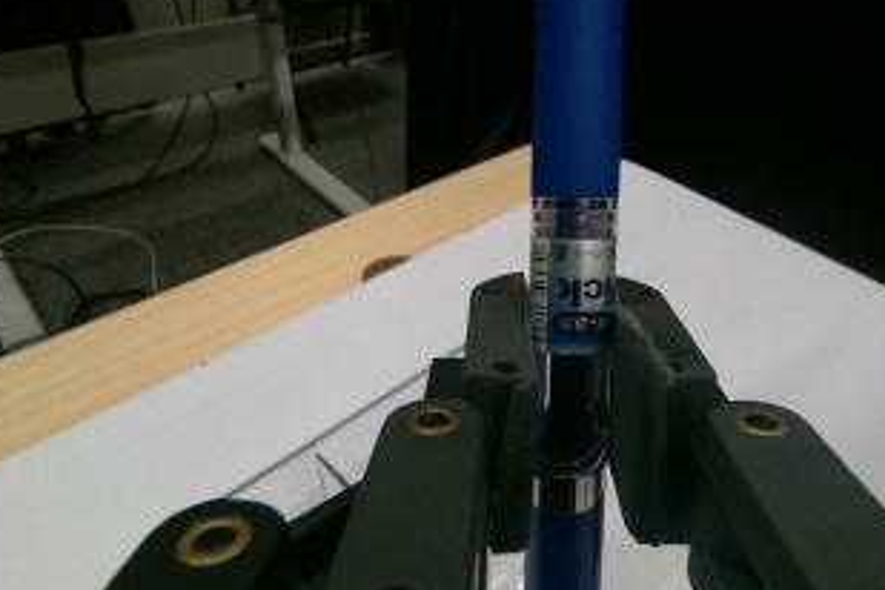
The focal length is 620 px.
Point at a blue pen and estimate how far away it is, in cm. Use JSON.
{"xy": [574, 565], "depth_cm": 11.1}
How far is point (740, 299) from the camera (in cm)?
43.1
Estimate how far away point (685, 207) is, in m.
0.515
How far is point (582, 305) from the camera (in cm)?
10.1
